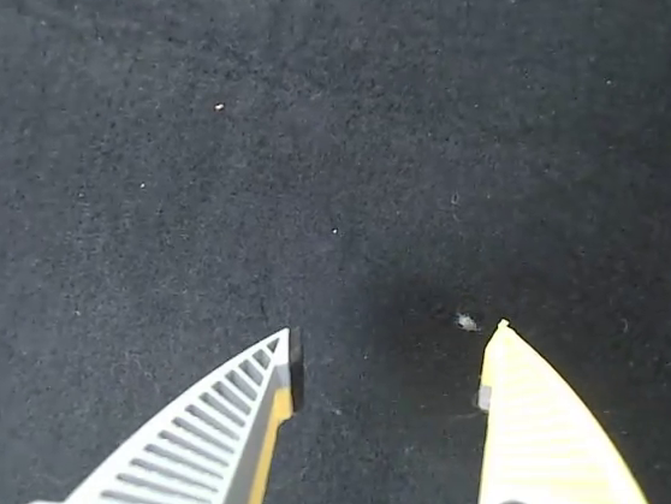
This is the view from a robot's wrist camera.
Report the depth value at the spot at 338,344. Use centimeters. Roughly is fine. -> The depth is 17cm.
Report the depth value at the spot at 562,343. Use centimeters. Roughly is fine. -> The depth is 17cm.
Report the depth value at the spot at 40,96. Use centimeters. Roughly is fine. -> The depth is 17cm.
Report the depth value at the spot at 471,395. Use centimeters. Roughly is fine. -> The depth is 17cm.
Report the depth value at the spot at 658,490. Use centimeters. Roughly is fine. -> The depth is 17cm.
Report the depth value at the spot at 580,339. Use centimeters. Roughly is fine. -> The depth is 17cm.
